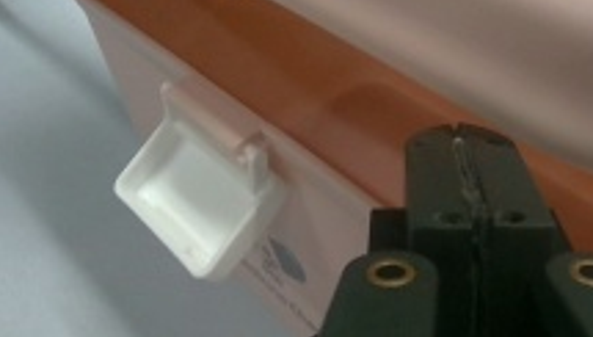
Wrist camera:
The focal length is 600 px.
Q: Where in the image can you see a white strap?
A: I don't see the white strap anywhere in the frame.
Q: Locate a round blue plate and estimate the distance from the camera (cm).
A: I can't see the round blue plate here.
